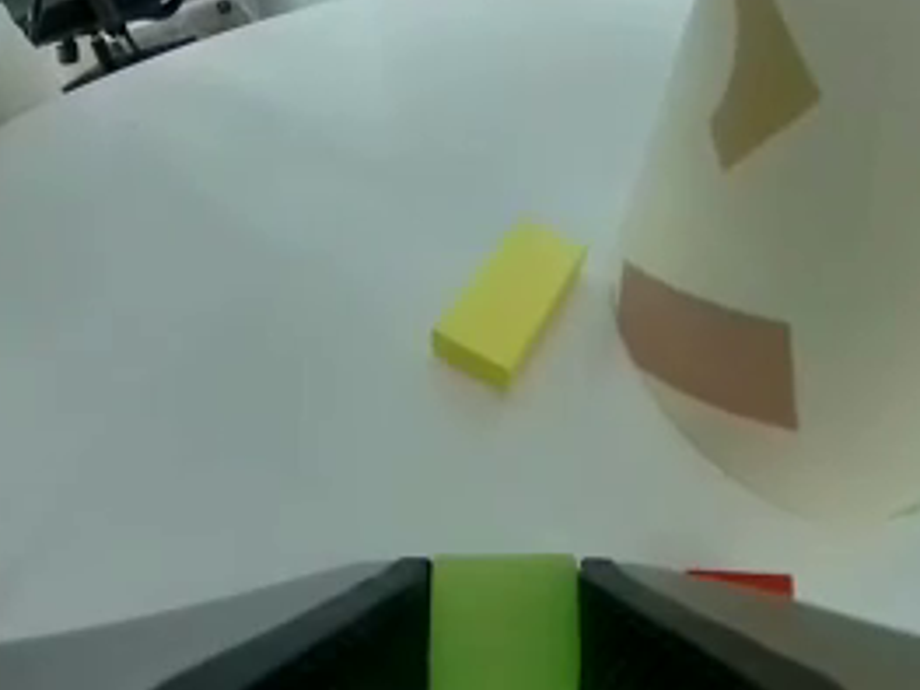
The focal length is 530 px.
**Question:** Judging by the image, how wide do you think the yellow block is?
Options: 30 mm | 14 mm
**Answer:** 30 mm

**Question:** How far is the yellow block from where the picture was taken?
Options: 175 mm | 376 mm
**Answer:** 175 mm

